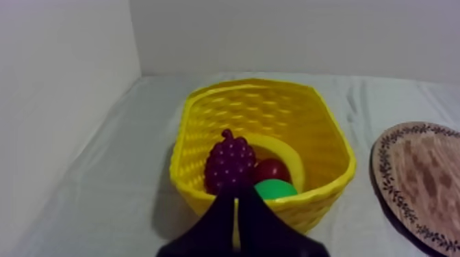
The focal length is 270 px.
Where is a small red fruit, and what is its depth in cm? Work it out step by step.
Location: (273, 170)
Edges: (254, 170), (288, 170)
Size in pixels = 288 - 254 = 34 px
Real size ~ 4.5 cm
Depth = focal length * real size / size in pixels = 270 * 4.5 / 34 = 35.7 cm
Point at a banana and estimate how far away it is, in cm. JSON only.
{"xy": [291, 154], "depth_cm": 38.0}
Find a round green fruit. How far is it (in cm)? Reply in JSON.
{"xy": [276, 189], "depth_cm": 28.1}
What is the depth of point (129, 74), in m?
0.691
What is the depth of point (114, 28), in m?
0.592
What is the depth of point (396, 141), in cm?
40.8
